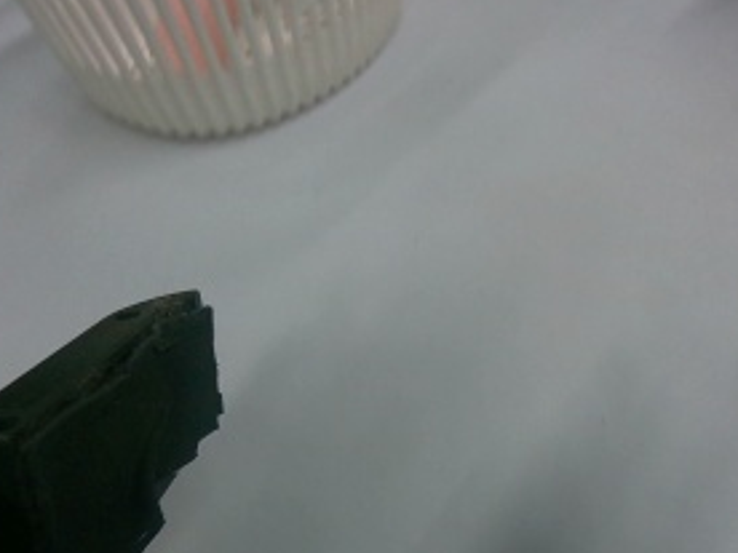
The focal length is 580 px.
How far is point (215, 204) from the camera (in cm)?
21.4
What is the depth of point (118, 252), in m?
0.203
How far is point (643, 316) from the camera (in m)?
0.184
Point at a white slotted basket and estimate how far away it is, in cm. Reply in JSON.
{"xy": [201, 52], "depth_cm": 19.8}
